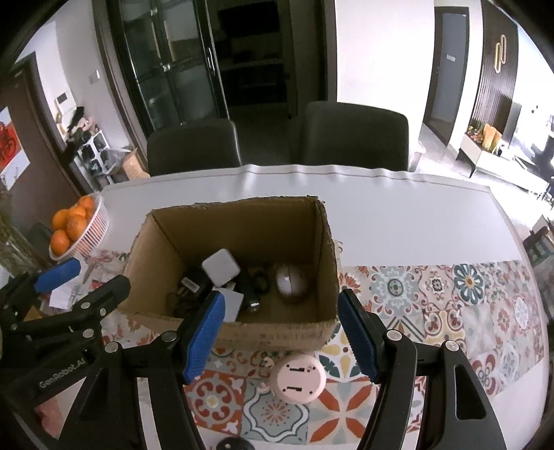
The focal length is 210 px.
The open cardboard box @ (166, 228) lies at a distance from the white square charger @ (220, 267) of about 4.0 inches.
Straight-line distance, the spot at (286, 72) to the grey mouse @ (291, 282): 57.4 inches.
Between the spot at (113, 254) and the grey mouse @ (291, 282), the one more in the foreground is the grey mouse @ (291, 282).
